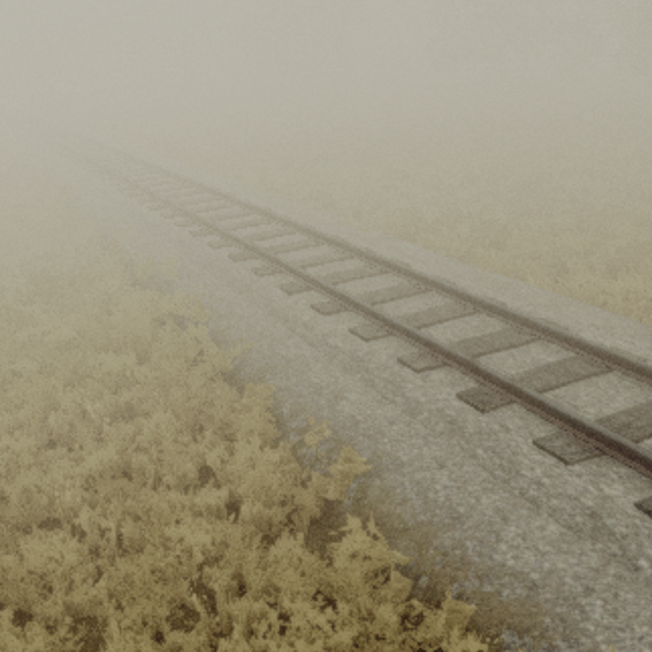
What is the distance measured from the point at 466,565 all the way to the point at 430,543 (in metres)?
0.42

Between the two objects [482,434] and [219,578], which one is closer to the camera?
[219,578]

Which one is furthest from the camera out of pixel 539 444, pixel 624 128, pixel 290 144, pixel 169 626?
pixel 290 144

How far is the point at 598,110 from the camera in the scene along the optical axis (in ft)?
107

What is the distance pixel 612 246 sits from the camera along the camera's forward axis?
14.4 metres

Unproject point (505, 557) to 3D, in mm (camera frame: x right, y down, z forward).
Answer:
(1538, 2021, 5546)

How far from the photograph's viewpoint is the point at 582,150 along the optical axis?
2480 centimetres

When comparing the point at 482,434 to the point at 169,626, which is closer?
the point at 169,626

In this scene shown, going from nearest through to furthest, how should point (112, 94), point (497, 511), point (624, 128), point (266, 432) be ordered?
point (497, 511)
point (266, 432)
point (624, 128)
point (112, 94)

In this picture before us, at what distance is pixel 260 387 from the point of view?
339 inches

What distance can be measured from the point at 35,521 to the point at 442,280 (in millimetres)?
7355

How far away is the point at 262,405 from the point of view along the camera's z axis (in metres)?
8.50

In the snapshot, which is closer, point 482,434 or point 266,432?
point 482,434

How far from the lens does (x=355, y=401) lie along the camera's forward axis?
8188 millimetres

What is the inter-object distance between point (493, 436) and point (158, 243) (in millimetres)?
10877

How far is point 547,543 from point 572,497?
0.65 metres

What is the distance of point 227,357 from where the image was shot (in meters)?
9.64

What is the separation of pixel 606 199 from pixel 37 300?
45.9 feet

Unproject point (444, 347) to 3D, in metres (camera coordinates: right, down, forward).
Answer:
(1.49, 0.34, 8.72)

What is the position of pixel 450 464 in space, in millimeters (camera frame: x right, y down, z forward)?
(1289, 1490, 6859)

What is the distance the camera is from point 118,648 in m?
4.69

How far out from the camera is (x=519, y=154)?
24.8 metres
